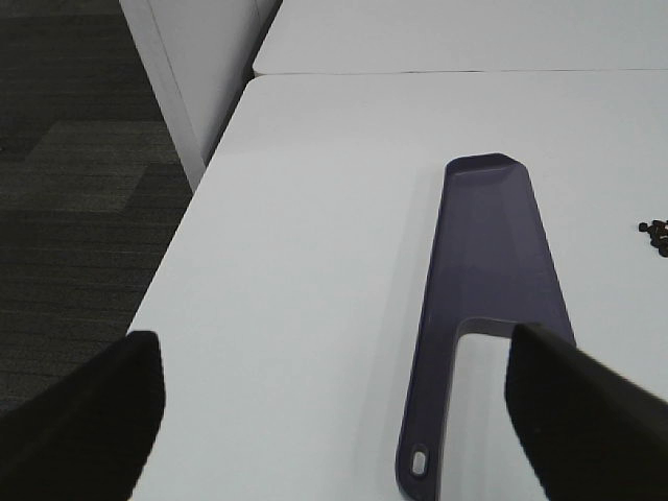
**Question:** Check whether the distance from the camera to the dustpan @ (485, 261) is below 23 cm.
A. No
B. Yes
**Answer:** A. No

**Question:** Work out how far the spot at (513, 294) is from the dustpan @ (485, 261).
A. 17.4 cm
B. 10.7 cm
C. 4.0 cm
D. 6.6 cm
**Answer:** C. 4.0 cm

**Question:** The spot at (153, 386) — depth?
A. 6.2 cm
B. 19.9 cm
C. 11.1 cm
**Answer:** C. 11.1 cm

**Question:** Let me know whether the spot at (513, 294) is farther from the camera than 30 cm.
A. Yes
B. No
**Answer:** A. Yes

**Question:** Of the spot at (111, 299) and the spot at (280, 407), which sits deeper in the scene?
A. the spot at (280, 407)
B. the spot at (111, 299)
**Answer:** B. the spot at (111, 299)

**Question:** Need depth of the spot at (539, 231) from the camera.
A. 23.5 cm
B. 48.3 cm
**Answer:** B. 48.3 cm

